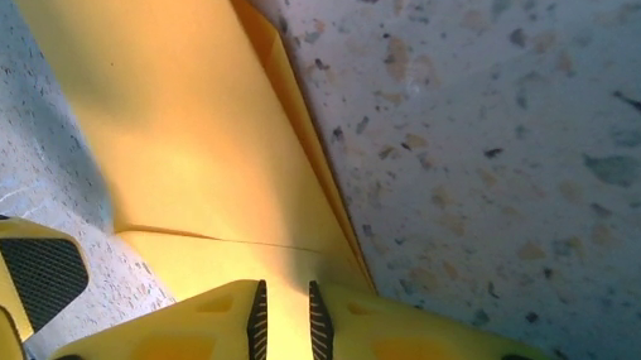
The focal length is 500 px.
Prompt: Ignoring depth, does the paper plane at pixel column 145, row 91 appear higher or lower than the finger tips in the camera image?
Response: higher

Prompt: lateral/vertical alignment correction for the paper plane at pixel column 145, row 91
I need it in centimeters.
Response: 3.2 to the left, then 3.0 up

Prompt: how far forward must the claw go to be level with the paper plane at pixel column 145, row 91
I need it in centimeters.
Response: 3.1

